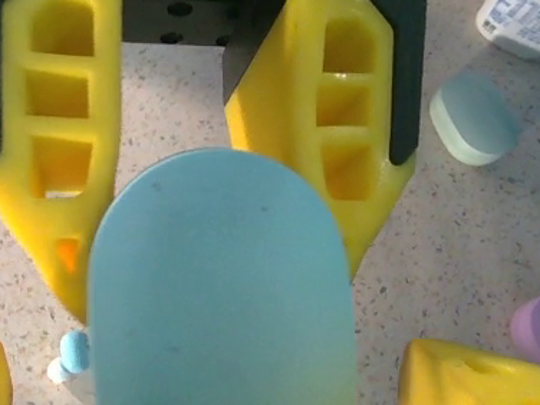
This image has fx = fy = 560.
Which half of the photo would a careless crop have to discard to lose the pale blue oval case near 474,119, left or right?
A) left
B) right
B
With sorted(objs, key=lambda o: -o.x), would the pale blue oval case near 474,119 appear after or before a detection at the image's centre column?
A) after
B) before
B
